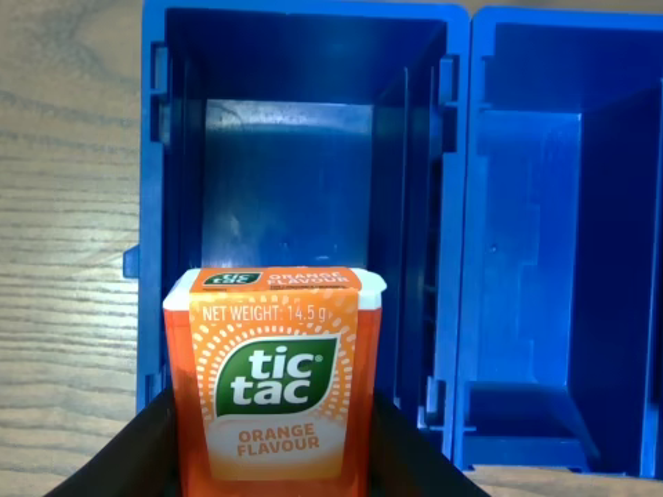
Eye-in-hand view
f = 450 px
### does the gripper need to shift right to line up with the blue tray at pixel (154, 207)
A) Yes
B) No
B)

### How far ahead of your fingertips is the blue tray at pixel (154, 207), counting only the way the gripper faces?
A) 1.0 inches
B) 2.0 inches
B)

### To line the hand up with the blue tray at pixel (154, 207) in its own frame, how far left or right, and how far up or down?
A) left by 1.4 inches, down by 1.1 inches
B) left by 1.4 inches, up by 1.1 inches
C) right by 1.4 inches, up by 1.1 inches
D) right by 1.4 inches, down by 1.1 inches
B)

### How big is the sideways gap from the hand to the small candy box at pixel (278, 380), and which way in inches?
Right by 0.1 inches.

